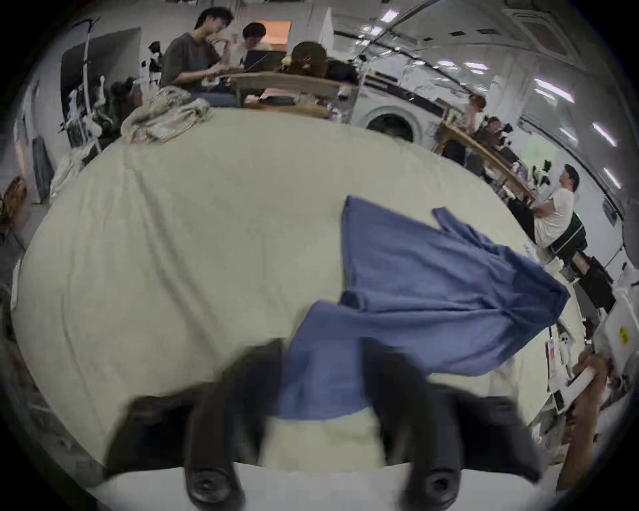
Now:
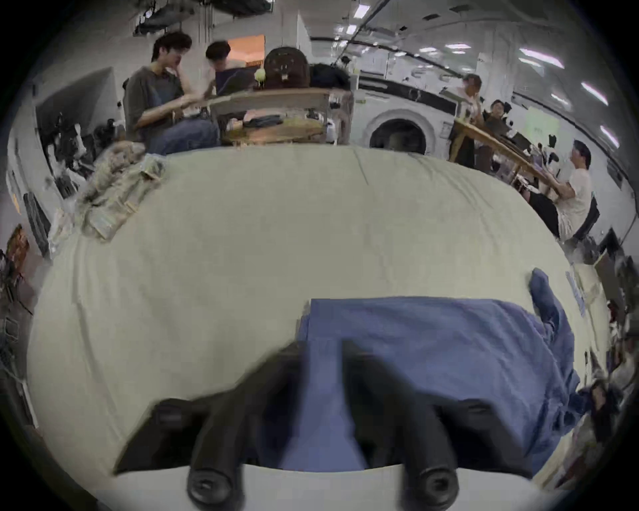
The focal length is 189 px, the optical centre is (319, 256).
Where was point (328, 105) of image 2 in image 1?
[337, 96]
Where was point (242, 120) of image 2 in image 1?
[259, 96]
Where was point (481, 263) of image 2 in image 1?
[420, 187]
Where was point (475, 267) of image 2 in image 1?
[413, 185]
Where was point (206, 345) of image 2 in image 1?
[247, 171]
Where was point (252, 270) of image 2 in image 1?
[278, 153]
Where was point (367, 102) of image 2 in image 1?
[369, 97]
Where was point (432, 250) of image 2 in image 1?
[383, 170]
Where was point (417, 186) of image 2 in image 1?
[386, 148]
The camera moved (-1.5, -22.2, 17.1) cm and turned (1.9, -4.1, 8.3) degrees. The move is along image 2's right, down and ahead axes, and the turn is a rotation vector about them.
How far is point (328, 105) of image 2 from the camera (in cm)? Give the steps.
Match in image 1: (337, 96)
Lens distortion: too large to triangulate
Depth ~ 85.0 cm
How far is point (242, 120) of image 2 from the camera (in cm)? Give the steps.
Match in image 1: (259, 96)
Lens distortion: too large to triangulate
Depth ~ 128.4 cm
